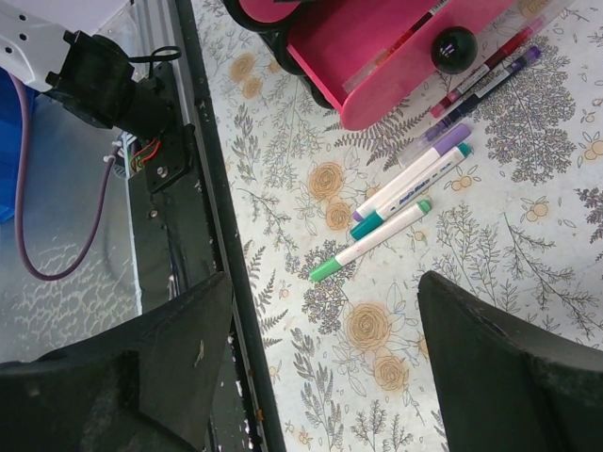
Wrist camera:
The distance separating the pink tray at (344, 30) from the fingertips is 27 centimetres.
From the fingertips, the nearer of the purple-capped marker at (457, 134) and the red pen at (513, 44) is the purple-capped marker.
